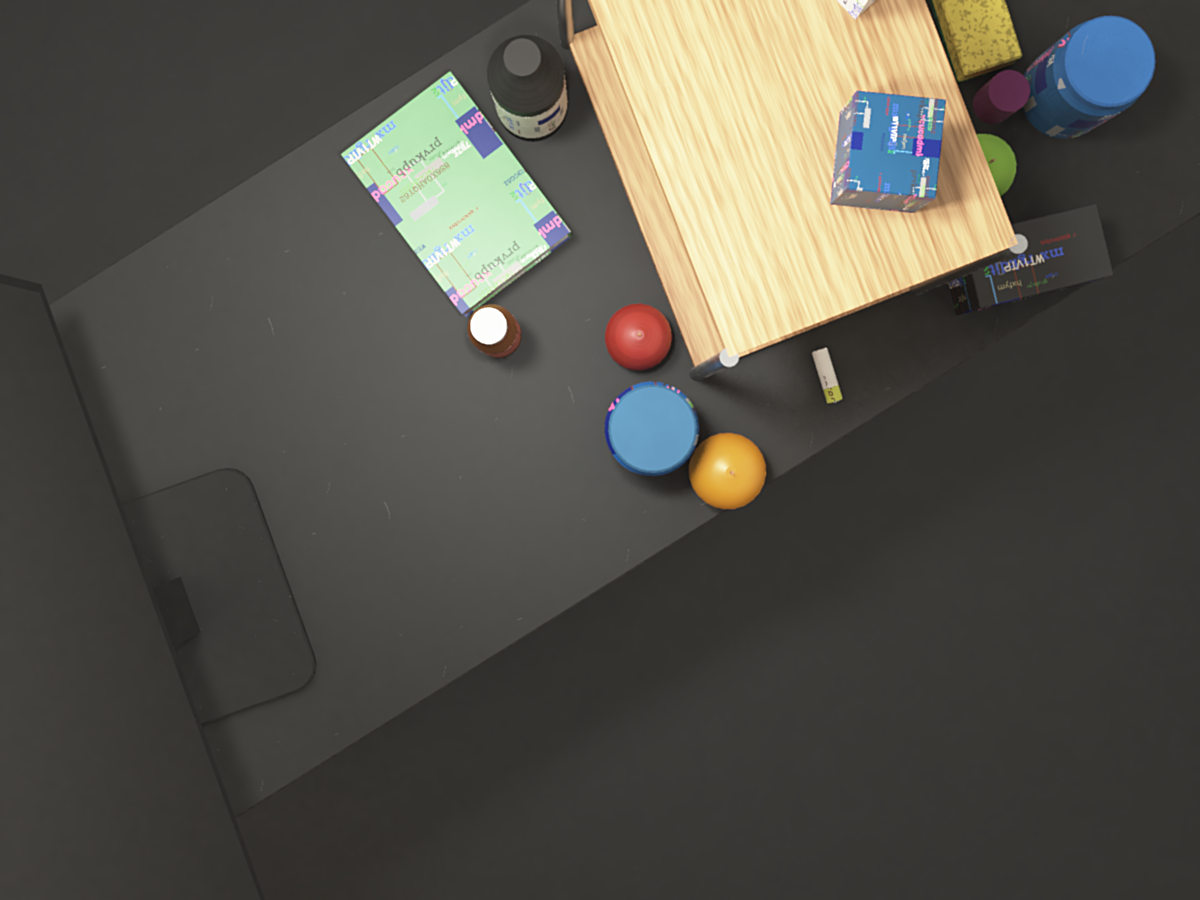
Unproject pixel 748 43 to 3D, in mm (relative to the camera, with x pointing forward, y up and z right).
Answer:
(842, 283, 104)

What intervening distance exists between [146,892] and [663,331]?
606 mm

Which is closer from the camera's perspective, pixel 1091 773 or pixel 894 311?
pixel 894 311

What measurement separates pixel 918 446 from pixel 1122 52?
85.6 cm

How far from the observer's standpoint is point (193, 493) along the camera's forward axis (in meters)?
1.122

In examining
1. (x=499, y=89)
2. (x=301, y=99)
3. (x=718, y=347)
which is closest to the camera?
(x=499, y=89)

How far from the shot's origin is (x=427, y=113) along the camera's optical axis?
1.091 metres

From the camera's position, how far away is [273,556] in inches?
44.22

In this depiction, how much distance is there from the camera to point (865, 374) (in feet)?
3.707

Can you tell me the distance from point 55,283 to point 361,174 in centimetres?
92.4

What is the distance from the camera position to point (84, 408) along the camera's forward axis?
3.343 ft

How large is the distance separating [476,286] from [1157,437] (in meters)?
1.190

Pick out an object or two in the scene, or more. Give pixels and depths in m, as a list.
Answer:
- book [457,194]: 1.093 m

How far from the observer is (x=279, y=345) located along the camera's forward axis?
112.9 centimetres

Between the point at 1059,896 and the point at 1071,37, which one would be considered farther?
the point at 1059,896

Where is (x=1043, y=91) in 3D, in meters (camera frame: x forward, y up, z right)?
(1.065, 0.316, 0.391)

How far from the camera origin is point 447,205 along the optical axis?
43.02 inches

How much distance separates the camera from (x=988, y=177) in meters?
0.844
